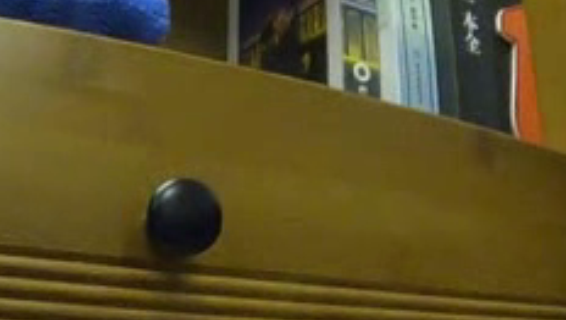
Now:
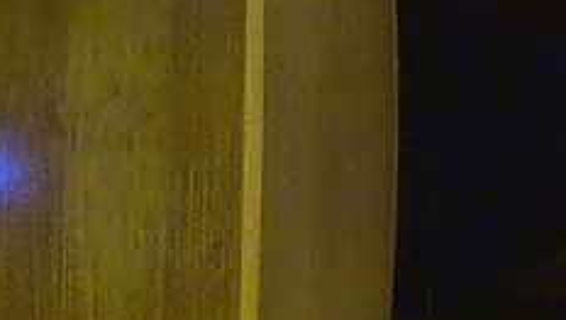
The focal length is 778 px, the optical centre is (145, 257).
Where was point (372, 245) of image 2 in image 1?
out of view
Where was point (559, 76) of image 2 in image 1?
out of view
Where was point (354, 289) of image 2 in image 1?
out of view
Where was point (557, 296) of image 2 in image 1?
out of view
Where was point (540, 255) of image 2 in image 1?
out of view
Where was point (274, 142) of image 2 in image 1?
out of view
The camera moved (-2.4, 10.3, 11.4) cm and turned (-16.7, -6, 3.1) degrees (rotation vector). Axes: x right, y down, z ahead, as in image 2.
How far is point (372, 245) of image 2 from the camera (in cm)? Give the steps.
In image 1: out of view, so can't triangulate
Depth ≈ 15.2 cm
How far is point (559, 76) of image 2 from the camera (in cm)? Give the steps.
In image 1: out of view, so can't triangulate
Depth ≈ 39.8 cm
